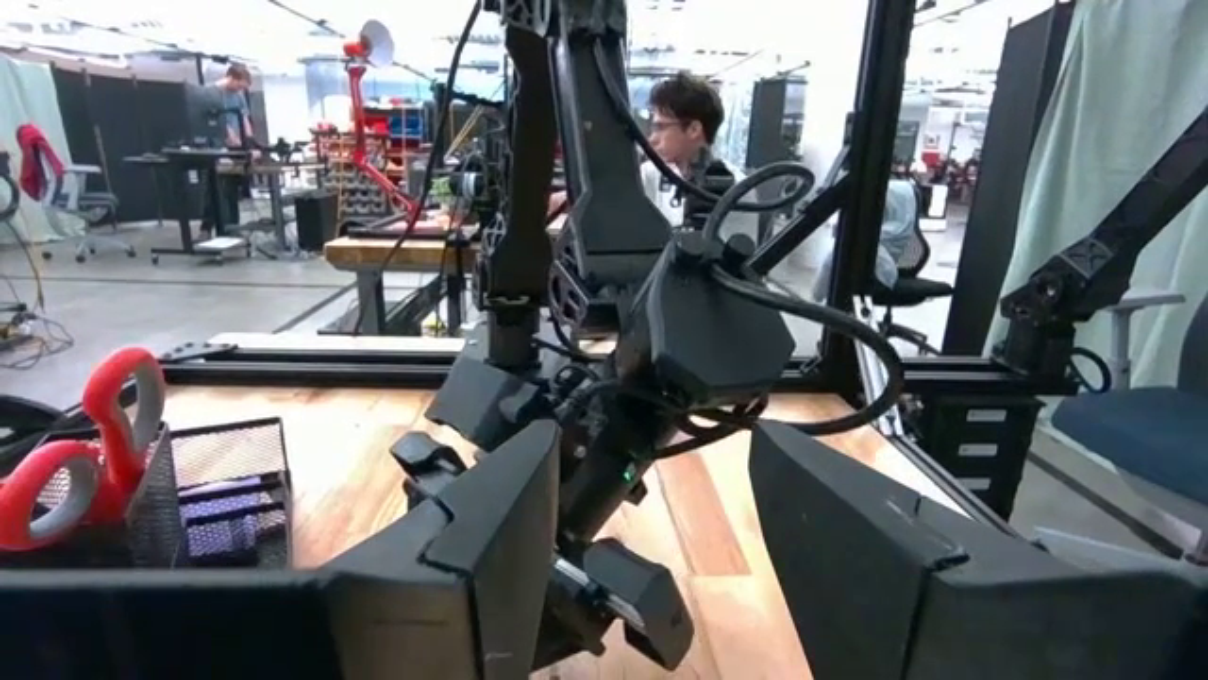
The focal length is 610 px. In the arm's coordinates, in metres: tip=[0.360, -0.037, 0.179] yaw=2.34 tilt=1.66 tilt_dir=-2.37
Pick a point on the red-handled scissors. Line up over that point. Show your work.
Red-handled scissors: at (76, 444)
Going straight down, the gripper lands: below the image
Error right in the image ≈ -0.205 m
Error up in the image ≈ 0.106 m
Image right, in the arm's axes = (cos(yaw), sin(yaw)) = (cos(2.34), sin(2.34)) = (-0.696, 0.718)
Image up, in the arm's axes = (-sin(yaw), cos(yaw)) = (-0.718, -0.696)
Move = error right × image right + error up × image up = -0.205 × (-0.696, 0.718) + 0.106 × (-0.718, -0.696) = (0.067, -0.221) m
New position = tip + move = (0.360, -0.037) + (0.067, -0.221) = (0.427, -0.258) m
Distance to move = √(0.067² + (-0.221)²) = 0.231 m
Lined up before moving (within 0.02 m)? 0.231 ≥ 0.02, so no
